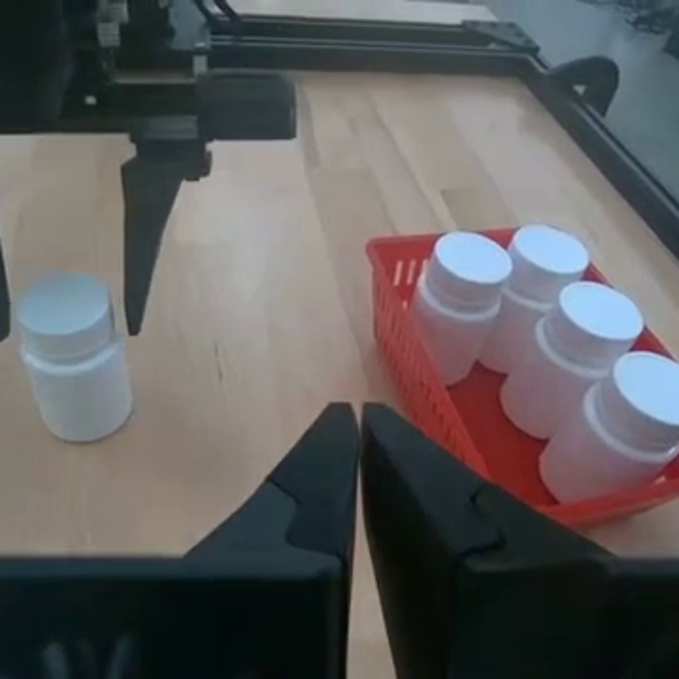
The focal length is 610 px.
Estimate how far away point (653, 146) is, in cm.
245.5
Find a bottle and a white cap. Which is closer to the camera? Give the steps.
Bottle: at (74, 359), depth ~ 23.7 cm
White cap: at (549, 253), depth ~ 28.4 cm
Compare the depths: 23.7 < 28.4
Closer to the camera: bottle
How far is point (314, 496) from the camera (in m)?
0.070
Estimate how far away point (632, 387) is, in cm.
23.3
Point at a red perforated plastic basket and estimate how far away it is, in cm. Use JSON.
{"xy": [444, 404], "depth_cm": 24.6}
